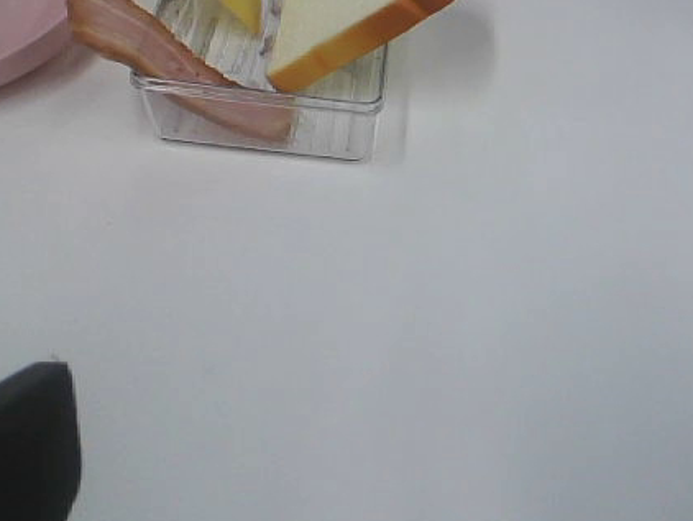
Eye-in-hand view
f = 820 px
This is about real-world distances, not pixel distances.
Kindly provide the distance between point column 595, row 507 and point column 265, row 362. No need to be exact.

Estimated: 16cm.

What's the distance from my viewpoint to point column 344, row 464? No need to be exact.

Close to 36cm.

I want the one farther from the camera, point column 123, row 497 or point column 572, row 5.

Looks like point column 572, row 5.

What's the range from the camera to point column 595, row 507? No need to be exact.

The camera is 35cm from point column 595, row 507.

How far do you reckon point column 344, row 464 is from point column 417, row 502? No need to be exact.

Close to 3cm.

Is the separation between point column 417, row 502 and the camera under 57cm? Write 1 for yes and 0 for no.

1

What distance separates point column 572, row 5 from point column 127, row 152? No need to be exact.

Somewhere around 31cm.

